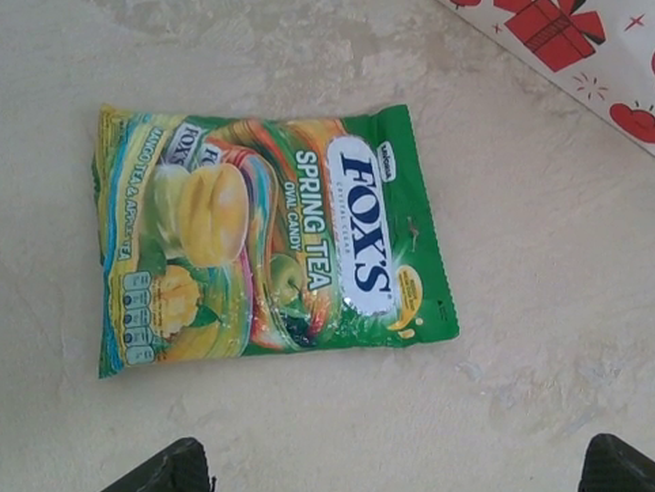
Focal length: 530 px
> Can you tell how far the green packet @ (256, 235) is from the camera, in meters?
about 0.245 meters
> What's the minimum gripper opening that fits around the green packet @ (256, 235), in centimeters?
about 16.2 centimeters
